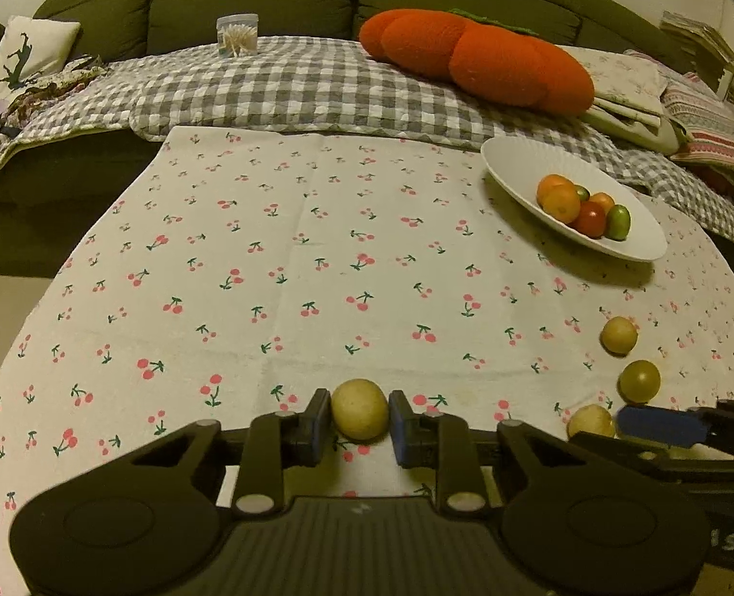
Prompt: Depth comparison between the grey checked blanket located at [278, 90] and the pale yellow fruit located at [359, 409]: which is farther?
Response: the grey checked blanket

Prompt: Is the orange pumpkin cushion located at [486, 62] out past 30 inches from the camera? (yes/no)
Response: no

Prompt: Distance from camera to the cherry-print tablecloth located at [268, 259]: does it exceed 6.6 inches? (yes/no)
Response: yes

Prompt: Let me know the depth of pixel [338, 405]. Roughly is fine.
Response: about 6 inches

